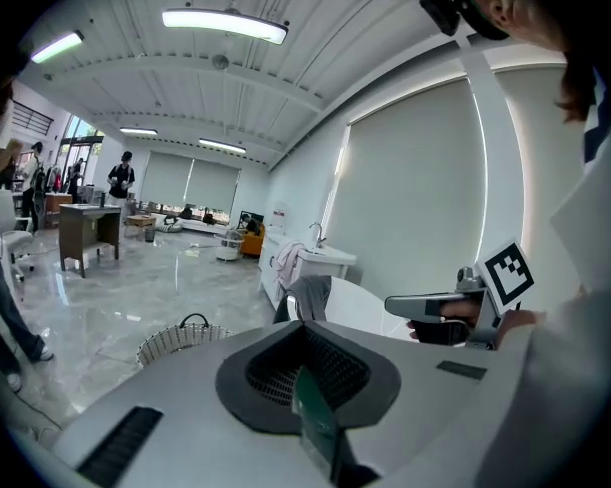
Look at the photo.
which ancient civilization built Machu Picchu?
The Inca

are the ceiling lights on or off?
The ceiling lights are on.

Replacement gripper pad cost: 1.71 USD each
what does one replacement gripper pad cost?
One replacement gripper pad costs 1.71 USD.

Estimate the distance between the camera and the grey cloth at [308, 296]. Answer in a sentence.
The depth of the grey cloth at [308, 296] is 77.0 centimetres.

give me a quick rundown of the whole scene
A wide-angle view of a bright, open room with a glossy floor, white walls and large covered windows. A woven basket sits on the floor nearby, with a white sink unit and draped cloths beyond it. Several people are around, and a desk stands toward the left.

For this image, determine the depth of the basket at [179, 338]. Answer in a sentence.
Along the camera's viewing axis, the basket at [179, 338] is 50.6 centimetres out.

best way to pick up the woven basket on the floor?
Lift it by its dark handle

